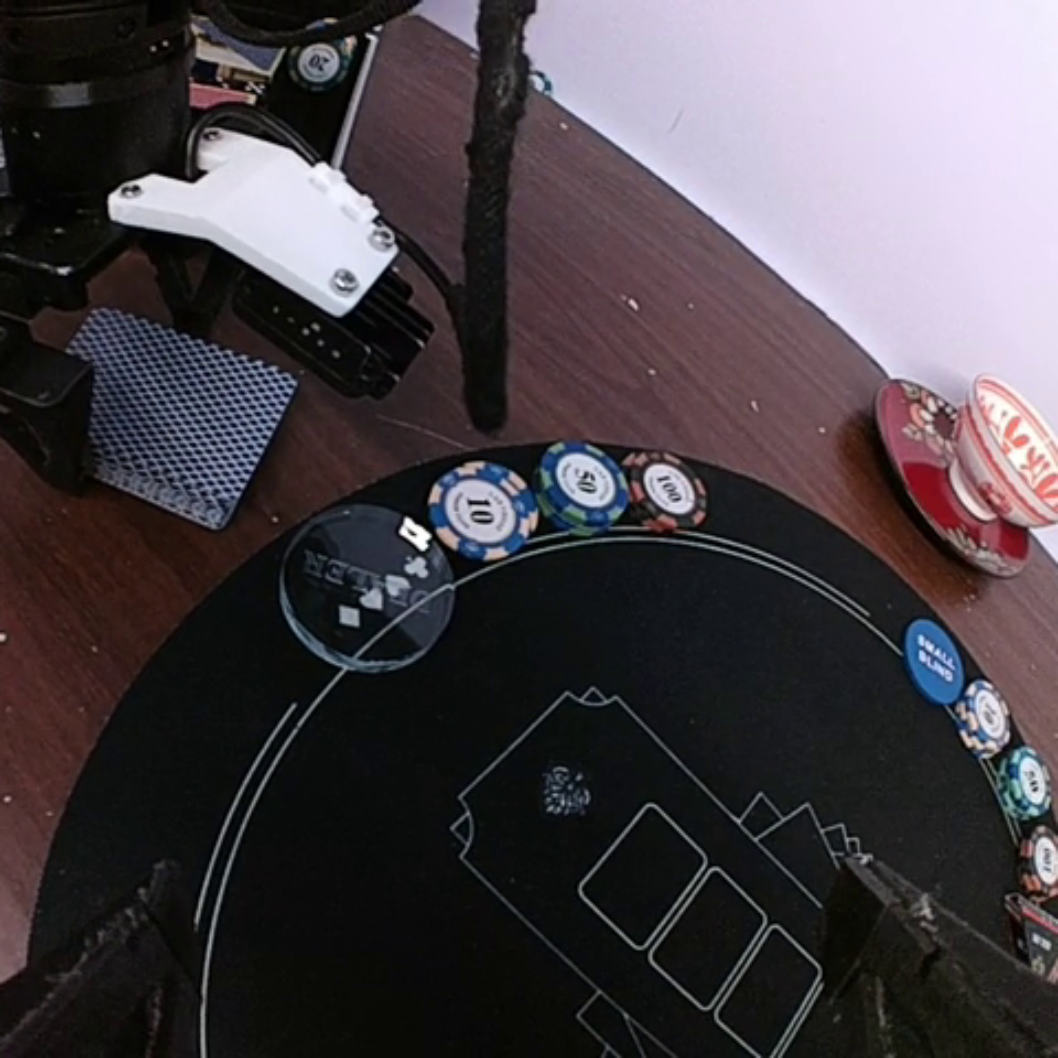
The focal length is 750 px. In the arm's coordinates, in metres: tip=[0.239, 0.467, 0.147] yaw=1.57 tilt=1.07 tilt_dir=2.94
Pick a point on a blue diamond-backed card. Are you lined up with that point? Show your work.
Blue diamond-backed card: pixel (188, 413)
Where the gripper would land if lowered straight down: (364, 954)
Offset right in the image ≈ -0.084 m
Offset up in the image ≈ 0.170 m
Image right, in the arm's axes = (cos(yaw), sin(yaw)) = (cos(1.57), sin(1.57)) = (0.001, 1.000)
Image up, in the arm's axes = (-sin(yaw), cos(yaw)) = (-1.000, 0.001)
Move = offset right * image right + offset up * image up = -0.084 * (0.001, 1.000) + 0.170 * (-1.000, 0.001) = (-0.170, -0.084) m
Goal = tip + move = (0.239, 0.467) + (-0.170, -0.084) = (0.069, 0.383) m
Distance to move = sqrt((-0.170)^2 + (-0.084)^2) = 0.190 m
Lined up (within 0.02 m)? 0.190 >= 0.02, so no
